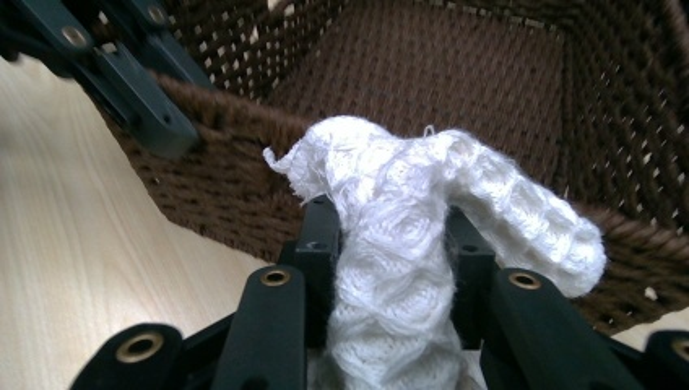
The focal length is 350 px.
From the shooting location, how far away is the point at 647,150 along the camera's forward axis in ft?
0.61

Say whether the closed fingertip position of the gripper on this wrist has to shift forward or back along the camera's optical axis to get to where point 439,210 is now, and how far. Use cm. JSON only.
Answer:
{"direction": "back", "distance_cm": 3.1}

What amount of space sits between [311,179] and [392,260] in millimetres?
38

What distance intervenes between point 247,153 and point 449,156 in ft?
0.29

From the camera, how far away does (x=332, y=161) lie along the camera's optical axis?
0.282ft

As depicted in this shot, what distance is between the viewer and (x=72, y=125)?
27.8cm

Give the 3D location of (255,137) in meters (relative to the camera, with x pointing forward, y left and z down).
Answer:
(0.132, 0.033, -0.022)

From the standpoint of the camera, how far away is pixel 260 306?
60 millimetres

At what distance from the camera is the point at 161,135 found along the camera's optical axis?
0.13 m

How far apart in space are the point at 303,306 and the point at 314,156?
1.70 inches

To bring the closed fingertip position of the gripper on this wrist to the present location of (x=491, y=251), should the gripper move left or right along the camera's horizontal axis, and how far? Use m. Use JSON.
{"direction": "right", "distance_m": 0.022}

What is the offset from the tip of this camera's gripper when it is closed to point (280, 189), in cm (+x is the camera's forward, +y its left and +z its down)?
(4.2, 3.7, -0.9)

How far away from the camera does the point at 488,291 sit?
0.242ft

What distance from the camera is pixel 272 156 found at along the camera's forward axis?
0.14m

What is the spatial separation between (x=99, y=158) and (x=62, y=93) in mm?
92

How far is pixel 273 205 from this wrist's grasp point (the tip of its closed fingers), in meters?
0.07

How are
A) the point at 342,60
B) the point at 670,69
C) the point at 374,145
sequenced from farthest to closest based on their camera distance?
the point at 342,60 > the point at 670,69 > the point at 374,145

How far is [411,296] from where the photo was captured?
70mm

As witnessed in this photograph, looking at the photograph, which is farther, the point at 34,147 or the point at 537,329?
the point at 34,147

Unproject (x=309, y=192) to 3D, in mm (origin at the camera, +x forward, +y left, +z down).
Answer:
(103, 10, -1)

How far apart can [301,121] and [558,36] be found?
1.393 ft

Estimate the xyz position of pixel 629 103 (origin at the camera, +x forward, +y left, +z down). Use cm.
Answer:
(21.6, -17.6, -5.6)

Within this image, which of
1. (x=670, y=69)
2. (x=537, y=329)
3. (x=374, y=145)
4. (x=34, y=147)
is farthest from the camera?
(x=34, y=147)

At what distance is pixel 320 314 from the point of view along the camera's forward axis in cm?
7.5

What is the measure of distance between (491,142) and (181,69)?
244mm

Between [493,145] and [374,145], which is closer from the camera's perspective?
[374,145]

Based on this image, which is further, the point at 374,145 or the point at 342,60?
the point at 342,60
